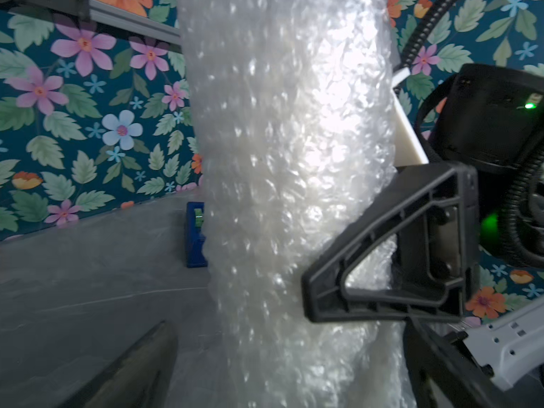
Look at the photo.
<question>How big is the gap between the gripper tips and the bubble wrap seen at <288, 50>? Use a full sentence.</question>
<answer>The straight-line distance between the gripper tips and the bubble wrap is 0.095 m.</answer>
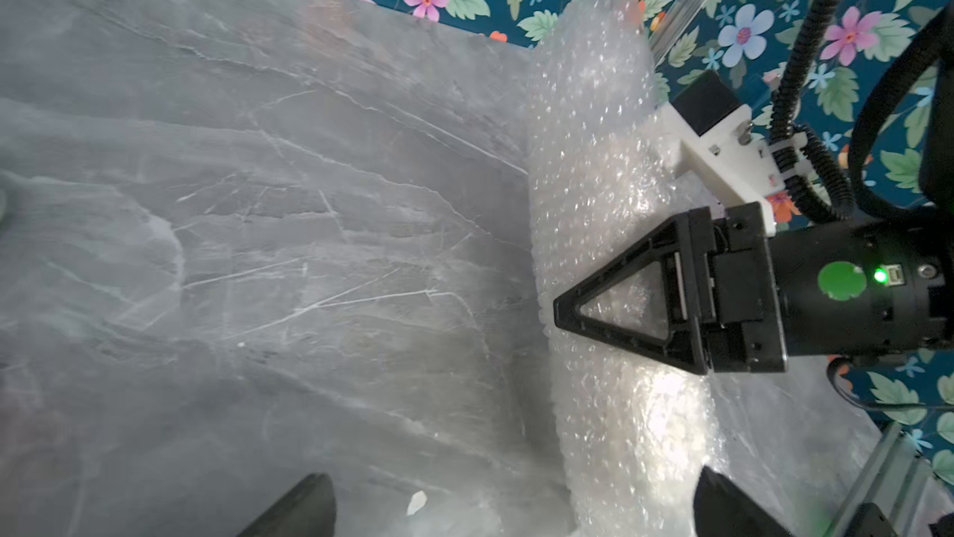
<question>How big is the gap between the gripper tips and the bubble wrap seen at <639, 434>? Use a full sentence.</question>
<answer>The straight-line distance between the gripper tips and the bubble wrap seen at <639, 434> is 0.093 m.</answer>
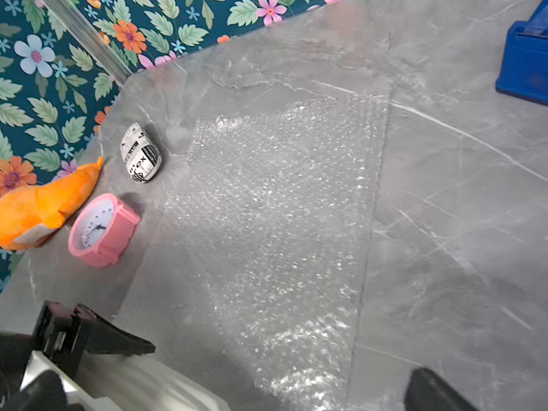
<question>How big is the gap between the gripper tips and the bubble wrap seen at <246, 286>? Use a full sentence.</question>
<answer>The straight-line distance between the gripper tips and the bubble wrap is 0.281 m.</answer>
